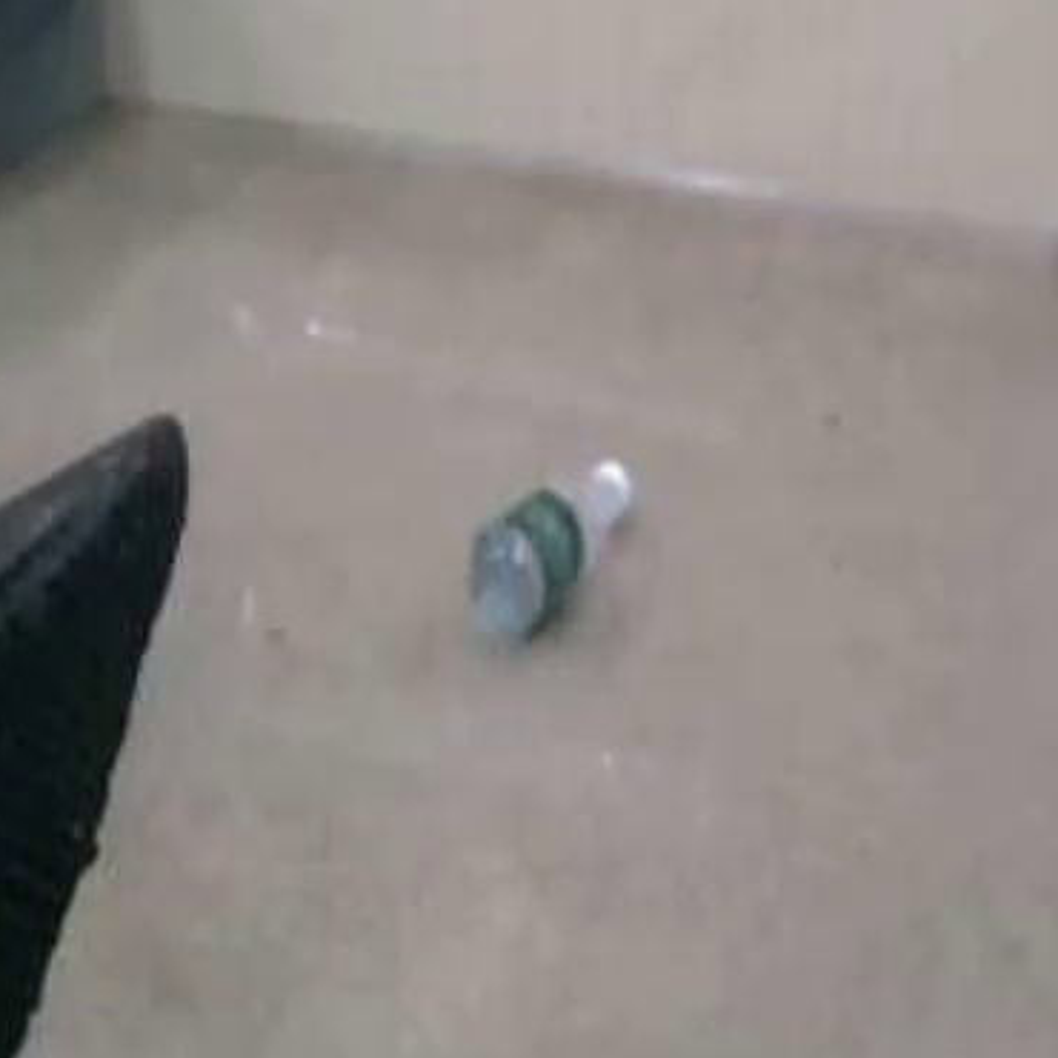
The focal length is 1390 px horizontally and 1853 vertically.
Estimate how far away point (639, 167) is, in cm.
169.0
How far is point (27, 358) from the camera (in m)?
1.220
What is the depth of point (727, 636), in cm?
95.6
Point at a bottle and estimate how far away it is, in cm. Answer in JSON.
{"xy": [541, 544], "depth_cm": 93.7}
